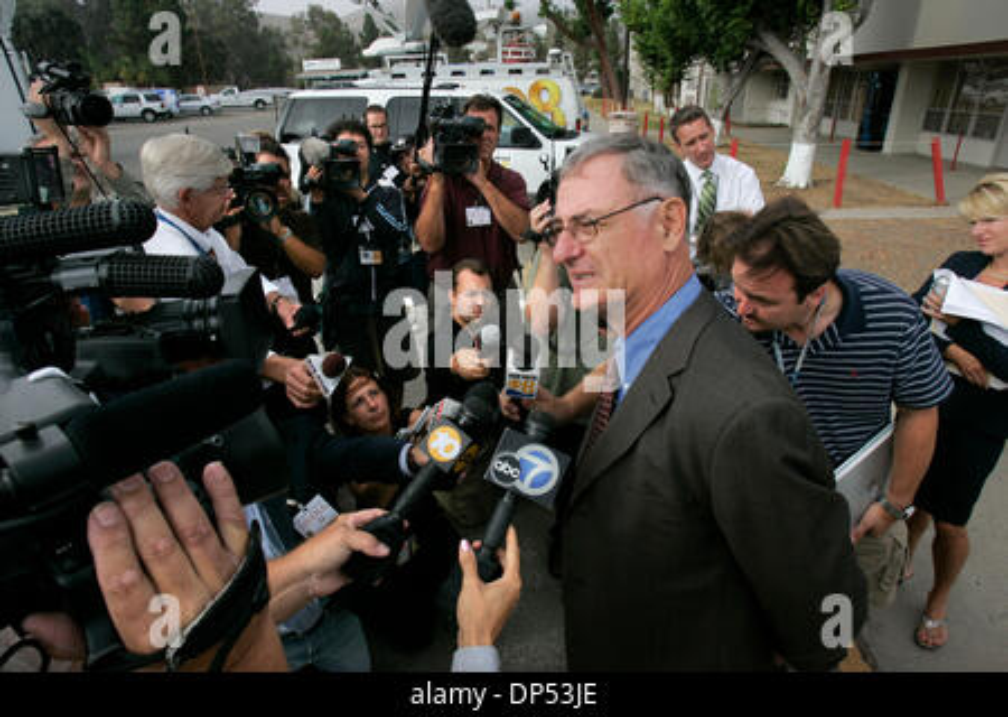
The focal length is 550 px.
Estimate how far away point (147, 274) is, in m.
0.908
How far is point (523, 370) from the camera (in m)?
1.822
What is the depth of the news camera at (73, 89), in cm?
240.8
